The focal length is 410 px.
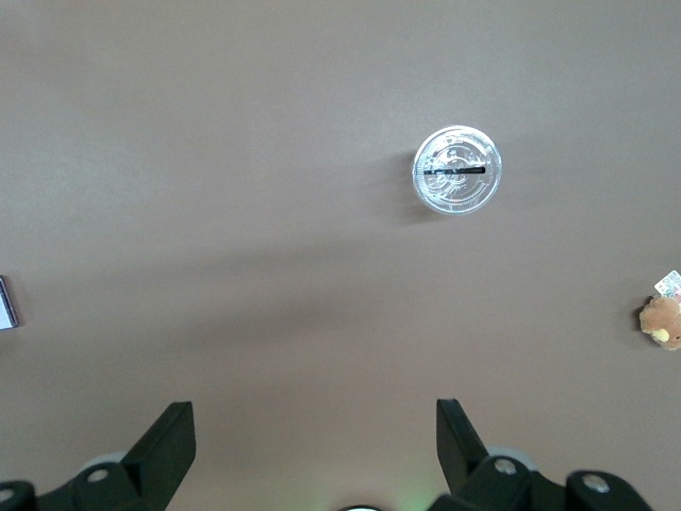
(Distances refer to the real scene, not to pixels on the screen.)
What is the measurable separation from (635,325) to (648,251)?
113mm

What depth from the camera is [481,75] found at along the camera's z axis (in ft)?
1.833

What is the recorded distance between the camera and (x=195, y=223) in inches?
24.33

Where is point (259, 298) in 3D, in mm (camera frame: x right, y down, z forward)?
(-130, 64, 636)

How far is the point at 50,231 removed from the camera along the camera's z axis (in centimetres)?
63.2

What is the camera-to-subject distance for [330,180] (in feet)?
1.957

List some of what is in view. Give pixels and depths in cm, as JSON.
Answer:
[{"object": "phone", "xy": [5, 303], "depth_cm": 65.0}]

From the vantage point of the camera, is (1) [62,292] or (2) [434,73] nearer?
(2) [434,73]

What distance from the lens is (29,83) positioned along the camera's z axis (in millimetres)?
591

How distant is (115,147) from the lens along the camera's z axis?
1.974 ft

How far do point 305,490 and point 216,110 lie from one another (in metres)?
0.628

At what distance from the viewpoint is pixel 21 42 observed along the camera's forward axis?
1.903 ft

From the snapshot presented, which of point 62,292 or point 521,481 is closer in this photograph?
point 521,481

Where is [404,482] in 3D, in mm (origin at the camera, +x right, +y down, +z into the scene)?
(103, 378, 685)

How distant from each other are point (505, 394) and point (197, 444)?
1.689ft

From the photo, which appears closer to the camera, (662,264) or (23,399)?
(662,264)

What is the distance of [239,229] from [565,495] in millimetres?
567

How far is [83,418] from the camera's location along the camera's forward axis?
0.692m
